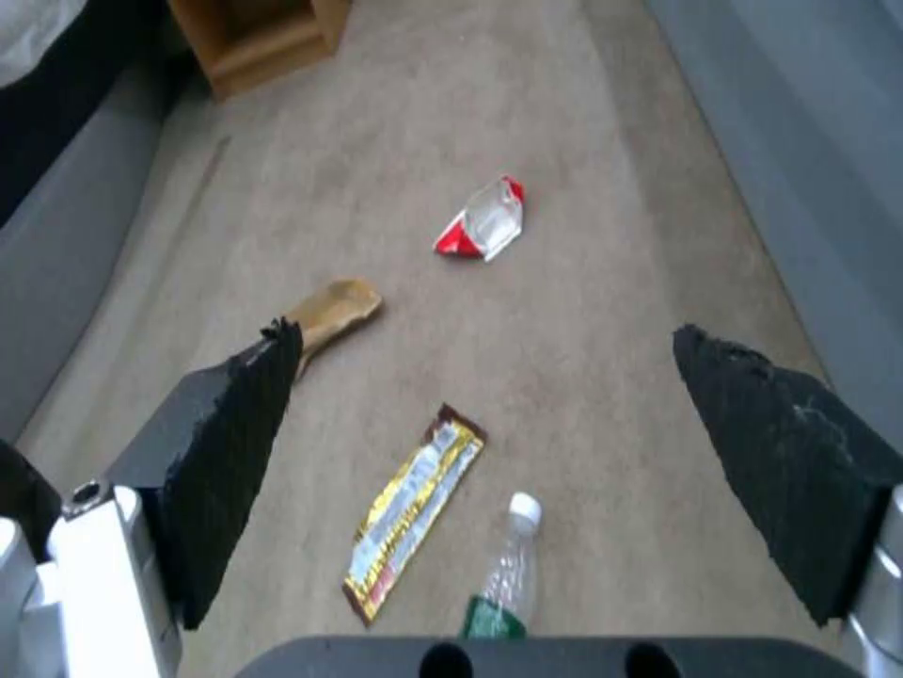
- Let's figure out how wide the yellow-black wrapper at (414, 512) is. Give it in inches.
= 3.0
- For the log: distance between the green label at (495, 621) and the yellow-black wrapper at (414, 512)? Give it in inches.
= 6.3
